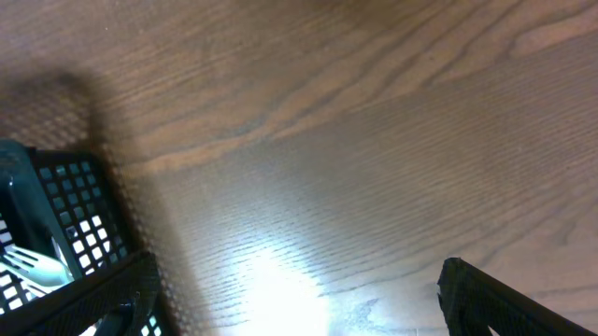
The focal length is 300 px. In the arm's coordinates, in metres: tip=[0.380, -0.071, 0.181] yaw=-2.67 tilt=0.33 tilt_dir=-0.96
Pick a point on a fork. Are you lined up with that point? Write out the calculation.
Fork: pixel (44, 273)
Going straight down, the gripper lands at: (306, 182)
Gap right in the image ~ -0.247 m
Gap up in the image ~ -0.088 m
Image right, in the arm's axes = (cos(yaw), sin(yaw)) = (cos(-2.67), sin(-2.67)) = (-0.891, -0.454)
Image up, in the arm's axes = (-sin(yaw), cos(yaw)) = (0.454, -0.891)
Move = gap right * image right + gap up * image up = -0.247 * (-0.891, -0.454) + (-0.088) * (0.454, -0.891) = (0.180, 0.191) m
New position = tip + move = (0.380, -0.071) + (0.180, 0.191) = (0.560, 0.120) m
Distance to move = sqrt(0.180**2 + 0.191**2) = 0.262 m
Lined up (within 0.02 m)? 0.262 >= 0.02, so no
